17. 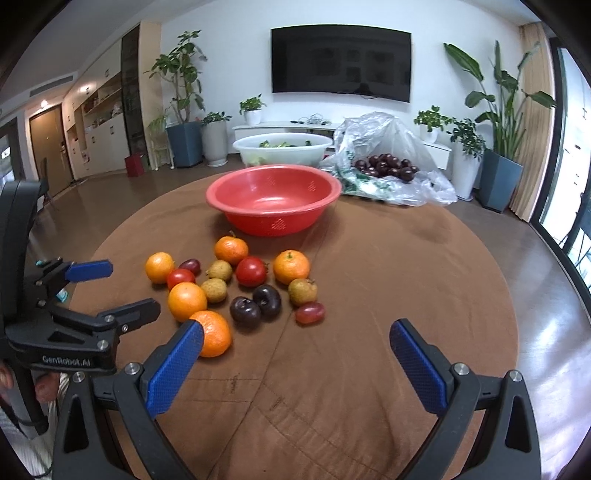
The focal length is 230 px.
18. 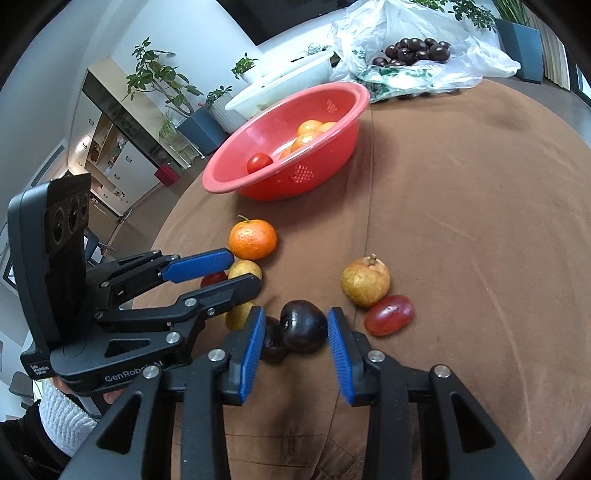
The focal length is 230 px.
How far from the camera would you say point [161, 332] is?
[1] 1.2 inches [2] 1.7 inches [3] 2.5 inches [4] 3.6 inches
4
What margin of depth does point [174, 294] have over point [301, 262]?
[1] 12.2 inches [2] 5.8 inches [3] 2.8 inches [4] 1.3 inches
3
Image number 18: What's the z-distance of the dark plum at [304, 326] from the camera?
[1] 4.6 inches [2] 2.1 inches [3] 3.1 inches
1
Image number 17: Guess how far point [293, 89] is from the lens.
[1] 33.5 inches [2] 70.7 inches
2
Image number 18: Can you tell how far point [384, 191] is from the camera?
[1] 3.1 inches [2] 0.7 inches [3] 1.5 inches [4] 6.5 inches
4
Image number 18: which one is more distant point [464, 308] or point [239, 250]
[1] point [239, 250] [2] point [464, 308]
1
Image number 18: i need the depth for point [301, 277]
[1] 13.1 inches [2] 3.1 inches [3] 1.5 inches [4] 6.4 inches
4
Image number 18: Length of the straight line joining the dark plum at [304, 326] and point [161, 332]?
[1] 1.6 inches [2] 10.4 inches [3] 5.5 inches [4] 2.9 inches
4
